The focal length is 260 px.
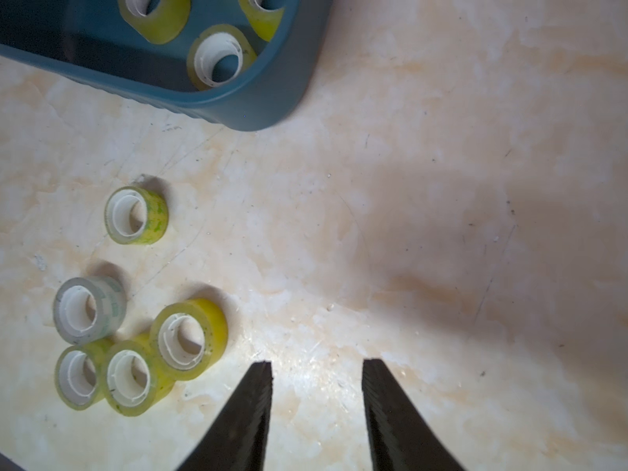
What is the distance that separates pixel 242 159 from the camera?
7.60 inches

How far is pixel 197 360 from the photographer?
0.576ft

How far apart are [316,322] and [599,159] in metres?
0.19

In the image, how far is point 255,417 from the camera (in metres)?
0.08

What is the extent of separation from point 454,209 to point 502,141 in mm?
47

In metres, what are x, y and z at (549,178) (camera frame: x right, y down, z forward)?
(0.137, -0.031, 0.155)

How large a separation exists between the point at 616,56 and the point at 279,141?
20.3cm

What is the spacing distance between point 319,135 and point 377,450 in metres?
0.16

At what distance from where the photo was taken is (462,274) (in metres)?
0.16

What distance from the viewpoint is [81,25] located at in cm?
21.8

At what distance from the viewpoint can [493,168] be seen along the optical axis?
0.527ft

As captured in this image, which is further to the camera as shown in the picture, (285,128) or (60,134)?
(60,134)

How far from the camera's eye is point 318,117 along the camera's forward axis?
18.3cm

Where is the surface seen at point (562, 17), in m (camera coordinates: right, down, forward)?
(0.148, -0.121, 0.157)

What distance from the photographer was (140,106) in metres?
0.21

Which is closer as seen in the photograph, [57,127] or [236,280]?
[236,280]

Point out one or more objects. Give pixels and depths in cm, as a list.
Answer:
- single roll [136, 215]: 20.8 cm

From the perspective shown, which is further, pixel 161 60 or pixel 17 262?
pixel 17 262
